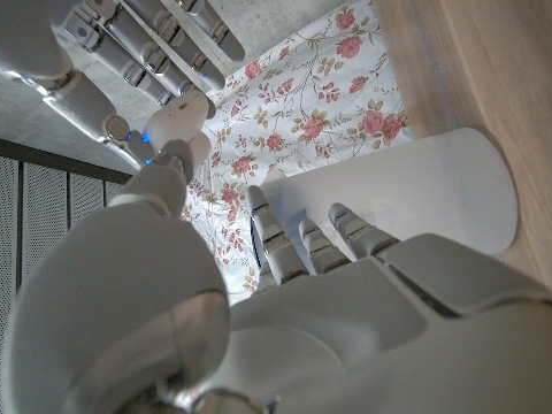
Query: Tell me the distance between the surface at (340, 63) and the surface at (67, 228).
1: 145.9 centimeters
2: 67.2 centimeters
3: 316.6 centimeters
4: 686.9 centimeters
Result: 1
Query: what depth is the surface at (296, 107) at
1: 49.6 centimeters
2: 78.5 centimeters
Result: 2
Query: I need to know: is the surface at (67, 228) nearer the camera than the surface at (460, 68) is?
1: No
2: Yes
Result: 1
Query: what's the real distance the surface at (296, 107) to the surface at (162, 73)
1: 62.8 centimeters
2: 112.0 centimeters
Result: 1
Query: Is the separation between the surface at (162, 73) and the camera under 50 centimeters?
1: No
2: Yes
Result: 2
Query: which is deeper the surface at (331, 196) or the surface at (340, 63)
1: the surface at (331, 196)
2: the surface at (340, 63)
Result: 2
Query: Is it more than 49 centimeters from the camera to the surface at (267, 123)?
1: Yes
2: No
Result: 1
